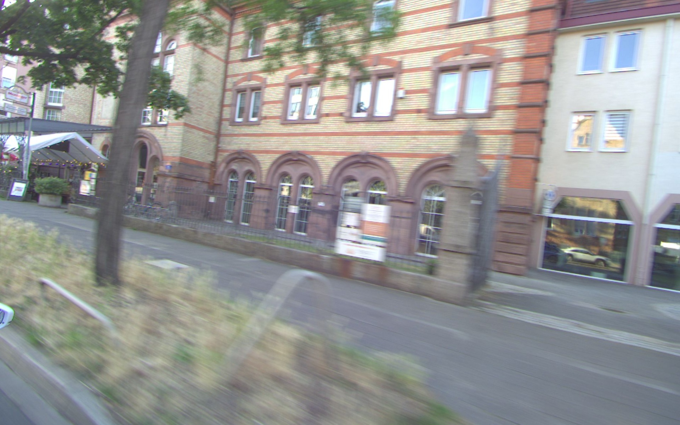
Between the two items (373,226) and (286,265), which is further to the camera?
(286,265)

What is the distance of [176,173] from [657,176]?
19.8m

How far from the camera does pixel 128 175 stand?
14.0ft

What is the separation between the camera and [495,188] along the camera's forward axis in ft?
25.7

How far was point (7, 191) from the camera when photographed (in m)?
16.9

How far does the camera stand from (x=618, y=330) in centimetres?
532

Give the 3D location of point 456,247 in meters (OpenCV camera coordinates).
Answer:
(1.92, 0.42, 5.84)

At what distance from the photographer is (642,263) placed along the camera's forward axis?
1301 cm

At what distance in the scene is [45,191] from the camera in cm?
1471

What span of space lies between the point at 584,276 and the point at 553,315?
10.3 metres

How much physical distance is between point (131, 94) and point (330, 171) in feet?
34.5

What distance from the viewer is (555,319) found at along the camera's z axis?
5584 millimetres

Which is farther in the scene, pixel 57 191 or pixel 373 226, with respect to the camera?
pixel 57 191

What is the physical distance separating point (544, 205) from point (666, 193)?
12.8 feet

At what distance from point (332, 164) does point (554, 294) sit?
9.18 meters

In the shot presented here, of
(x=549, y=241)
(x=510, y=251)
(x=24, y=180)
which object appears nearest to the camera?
(x=510, y=251)

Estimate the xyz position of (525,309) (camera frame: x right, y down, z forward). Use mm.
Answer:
(3174, 1456, 6042)

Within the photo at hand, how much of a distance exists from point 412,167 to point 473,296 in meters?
6.96

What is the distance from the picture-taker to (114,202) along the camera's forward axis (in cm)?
415

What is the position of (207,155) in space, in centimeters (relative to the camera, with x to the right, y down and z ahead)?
(-682, -324, 1774)

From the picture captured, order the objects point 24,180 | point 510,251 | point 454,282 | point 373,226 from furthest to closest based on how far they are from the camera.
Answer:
point 24,180 → point 510,251 → point 373,226 → point 454,282

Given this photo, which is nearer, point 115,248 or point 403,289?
point 115,248

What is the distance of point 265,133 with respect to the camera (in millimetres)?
16525
